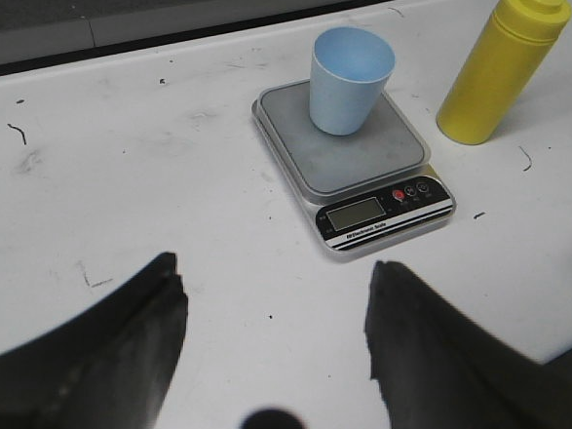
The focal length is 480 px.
- With x increasing to the right across the image, is the x-coordinate of the bottle seen at (527, 20) less than that of the cup seen at (352, 67)?
= no
- When passing the bottle seen at (527, 20) over to the cup seen at (352, 67), does the object travel rightward in the photo?
= no
